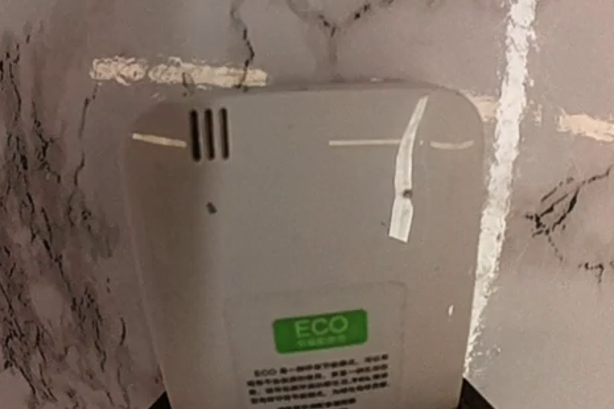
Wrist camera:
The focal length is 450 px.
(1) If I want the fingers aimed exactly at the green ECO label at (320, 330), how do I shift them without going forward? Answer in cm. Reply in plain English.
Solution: About 0.0 cm left and 3.7 cm up.
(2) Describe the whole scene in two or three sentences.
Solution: A pale, glossy plastic device with rounded corners lies on a shiny, marble-patterned surface with dark veins. It has three dark slots near its upper left corner and a green rectangle reading "ECO" above several lines of small dark text. Bright streaks of reflected light cross both the device and the surface.
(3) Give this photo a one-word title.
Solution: Device
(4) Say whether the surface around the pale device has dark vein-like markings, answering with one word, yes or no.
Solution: Yes
